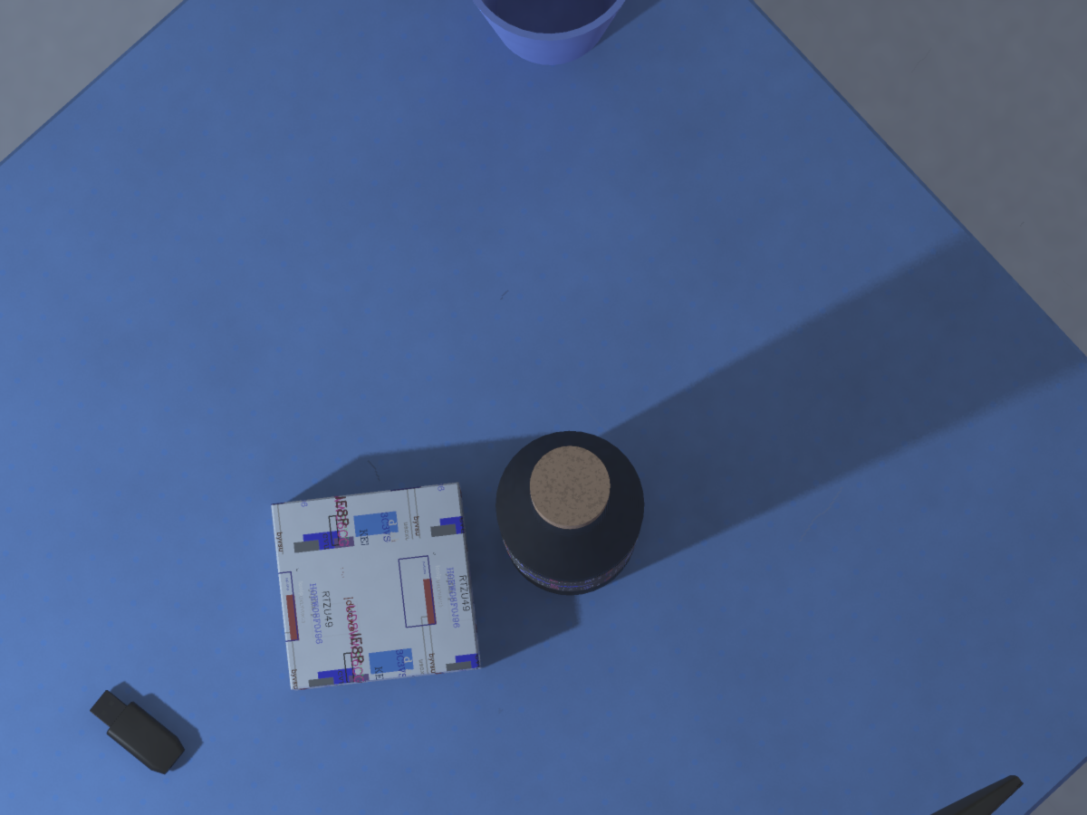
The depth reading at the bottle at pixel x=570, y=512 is one hundred eighteen centimetres.
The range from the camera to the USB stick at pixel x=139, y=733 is one hundred thirty-nine centimetres.
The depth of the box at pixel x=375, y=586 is one hundred thirty-eight centimetres.
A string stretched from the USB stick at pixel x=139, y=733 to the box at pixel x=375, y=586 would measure twelve centimetres.
